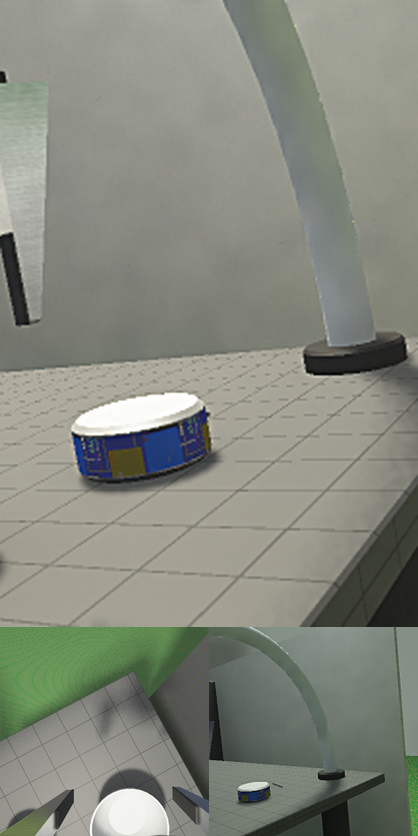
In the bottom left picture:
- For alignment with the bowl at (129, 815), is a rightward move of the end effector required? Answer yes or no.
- Yes
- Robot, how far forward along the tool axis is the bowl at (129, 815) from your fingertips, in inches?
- 4.2 inches
